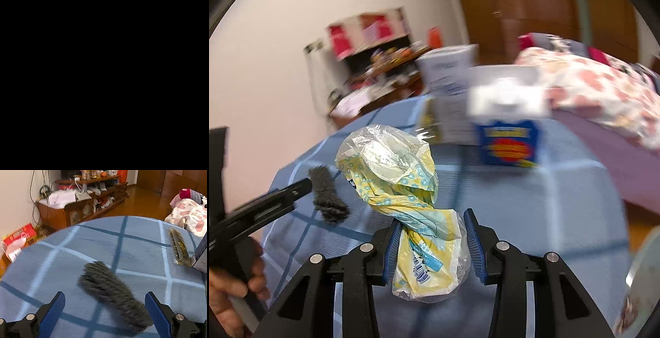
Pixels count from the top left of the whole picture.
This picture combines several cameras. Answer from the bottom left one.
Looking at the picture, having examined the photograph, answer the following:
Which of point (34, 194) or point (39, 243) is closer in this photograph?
point (39, 243)

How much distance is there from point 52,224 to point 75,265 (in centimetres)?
114.2

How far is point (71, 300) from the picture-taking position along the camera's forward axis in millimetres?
162

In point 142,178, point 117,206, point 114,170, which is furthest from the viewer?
point 142,178

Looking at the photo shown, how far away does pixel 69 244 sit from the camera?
0.222m

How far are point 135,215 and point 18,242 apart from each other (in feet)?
5.249

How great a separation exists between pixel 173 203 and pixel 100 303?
208.7 cm

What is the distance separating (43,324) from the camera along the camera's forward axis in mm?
61

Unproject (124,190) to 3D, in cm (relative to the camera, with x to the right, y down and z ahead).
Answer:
(36.6, -112.1, 184.0)

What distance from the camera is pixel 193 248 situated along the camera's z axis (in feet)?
0.834

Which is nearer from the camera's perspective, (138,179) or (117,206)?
(117,206)

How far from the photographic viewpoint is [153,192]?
3.023 metres

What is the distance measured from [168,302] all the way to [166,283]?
0.036 metres

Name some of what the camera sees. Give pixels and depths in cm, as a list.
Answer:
- flat gold snack packet (179, 247): 23.8 cm
- dark grey fuzzy roll (114, 295): 14.1 cm
- floral quilt (199, 216): 55.8 cm

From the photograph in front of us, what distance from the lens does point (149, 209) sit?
79.04 inches

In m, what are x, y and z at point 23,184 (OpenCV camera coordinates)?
(-0.803, -0.721, 0.831)

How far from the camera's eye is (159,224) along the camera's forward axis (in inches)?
12.42

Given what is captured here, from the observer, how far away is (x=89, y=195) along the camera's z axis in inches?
43.62
